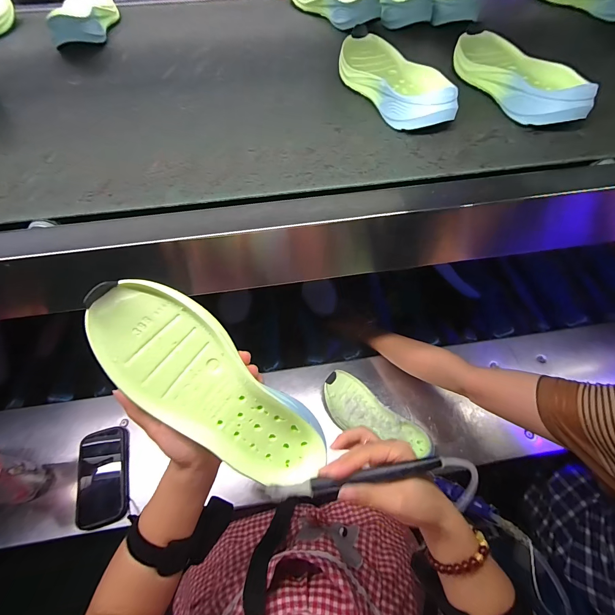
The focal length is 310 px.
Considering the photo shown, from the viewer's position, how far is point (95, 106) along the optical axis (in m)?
0.45

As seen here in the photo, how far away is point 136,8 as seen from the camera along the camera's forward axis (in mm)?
701

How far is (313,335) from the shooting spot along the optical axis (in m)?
0.75

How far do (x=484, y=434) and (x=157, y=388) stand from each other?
1.995ft

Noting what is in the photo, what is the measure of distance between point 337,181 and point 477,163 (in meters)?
0.17

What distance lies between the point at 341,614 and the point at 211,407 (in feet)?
1.02

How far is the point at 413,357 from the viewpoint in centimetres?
59.5

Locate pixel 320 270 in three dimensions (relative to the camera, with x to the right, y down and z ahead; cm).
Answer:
(3.2, -8.9, 75.9)

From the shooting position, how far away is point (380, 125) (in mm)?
425

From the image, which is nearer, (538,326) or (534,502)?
(534,502)

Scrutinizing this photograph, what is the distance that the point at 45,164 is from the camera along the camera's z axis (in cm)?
39.0

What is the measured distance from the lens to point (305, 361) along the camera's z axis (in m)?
0.74

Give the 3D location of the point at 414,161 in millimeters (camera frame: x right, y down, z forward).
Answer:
(129, -176, 379)

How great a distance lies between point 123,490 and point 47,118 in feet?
1.99

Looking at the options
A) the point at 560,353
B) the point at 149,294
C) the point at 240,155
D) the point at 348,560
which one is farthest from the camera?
the point at 560,353

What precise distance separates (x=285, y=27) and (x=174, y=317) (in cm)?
66.1

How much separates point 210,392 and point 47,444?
547 mm

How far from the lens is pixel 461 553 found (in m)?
0.29

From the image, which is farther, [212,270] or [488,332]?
[488,332]

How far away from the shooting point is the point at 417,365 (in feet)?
1.93

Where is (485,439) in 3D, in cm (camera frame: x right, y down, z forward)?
(34.5, 25.7, 61.0)

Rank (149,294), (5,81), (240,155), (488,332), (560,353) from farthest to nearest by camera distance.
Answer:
(488,332) → (560,353) → (5,81) → (240,155) → (149,294)

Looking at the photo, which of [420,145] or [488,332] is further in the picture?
[488,332]
